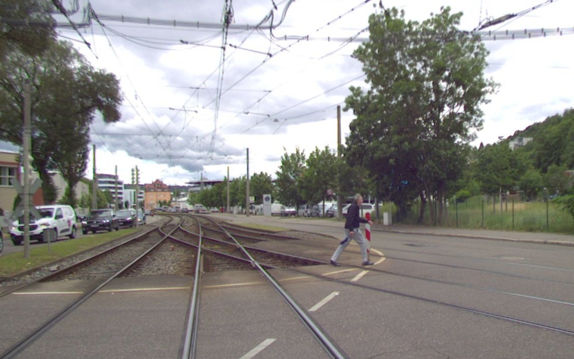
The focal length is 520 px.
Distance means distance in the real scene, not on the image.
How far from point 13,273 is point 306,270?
6704mm

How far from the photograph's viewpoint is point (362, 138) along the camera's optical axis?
34.4 m

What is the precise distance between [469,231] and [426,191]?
34.1 ft

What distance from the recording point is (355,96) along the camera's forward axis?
3502 centimetres

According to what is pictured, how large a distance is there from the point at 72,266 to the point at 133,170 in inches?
959

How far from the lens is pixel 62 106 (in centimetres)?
4407

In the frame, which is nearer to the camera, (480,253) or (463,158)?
(480,253)

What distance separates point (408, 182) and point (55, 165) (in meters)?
28.9

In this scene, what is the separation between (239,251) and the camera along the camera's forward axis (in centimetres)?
1871

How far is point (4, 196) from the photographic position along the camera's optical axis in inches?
2061

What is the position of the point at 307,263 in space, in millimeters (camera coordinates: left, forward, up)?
(-613, 14353, -2275)

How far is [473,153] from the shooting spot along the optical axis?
104 ft

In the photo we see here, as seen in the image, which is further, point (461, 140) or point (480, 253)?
point (461, 140)

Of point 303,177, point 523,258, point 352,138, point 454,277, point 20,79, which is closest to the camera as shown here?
point 454,277

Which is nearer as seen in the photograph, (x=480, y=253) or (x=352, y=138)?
(x=480, y=253)

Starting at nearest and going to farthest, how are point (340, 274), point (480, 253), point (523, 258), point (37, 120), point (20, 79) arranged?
point (340, 274), point (523, 258), point (480, 253), point (20, 79), point (37, 120)

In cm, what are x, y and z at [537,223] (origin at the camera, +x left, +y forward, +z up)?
(-1258, 2457, -214)

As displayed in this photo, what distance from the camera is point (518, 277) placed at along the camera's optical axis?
9209 millimetres

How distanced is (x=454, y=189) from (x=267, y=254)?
1925 cm

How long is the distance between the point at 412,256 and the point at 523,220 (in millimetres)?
14860

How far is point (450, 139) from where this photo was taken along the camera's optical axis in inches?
1329

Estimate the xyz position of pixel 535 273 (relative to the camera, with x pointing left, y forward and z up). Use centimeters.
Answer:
(-500, 981, -183)

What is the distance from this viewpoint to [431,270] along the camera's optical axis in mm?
10563
